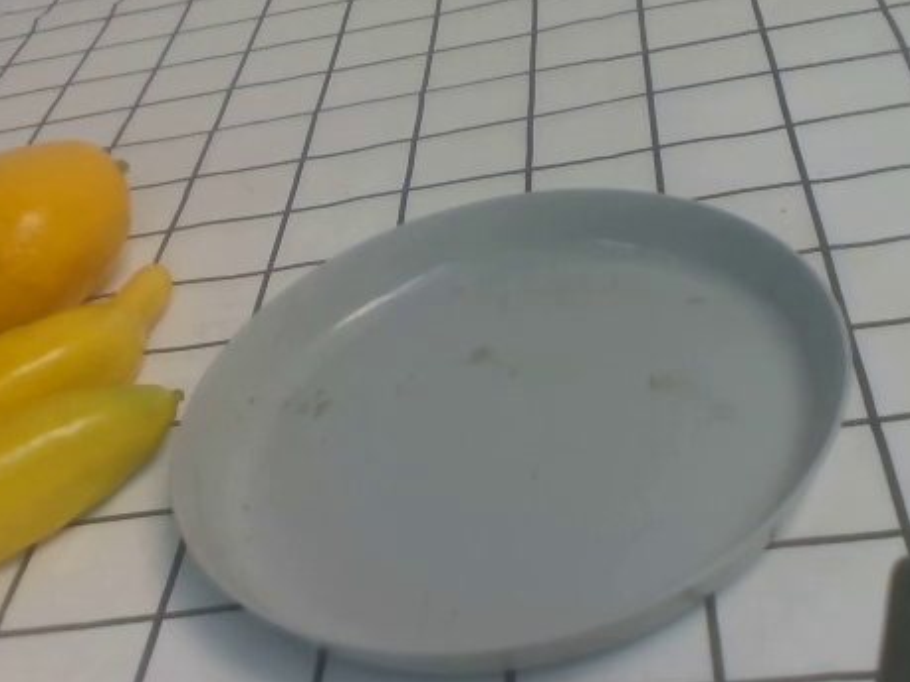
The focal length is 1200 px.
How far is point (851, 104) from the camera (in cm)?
45.3
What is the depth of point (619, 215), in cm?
40.7
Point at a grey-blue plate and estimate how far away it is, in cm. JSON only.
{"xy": [762, 518], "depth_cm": 30.9}
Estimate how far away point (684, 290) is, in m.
0.39
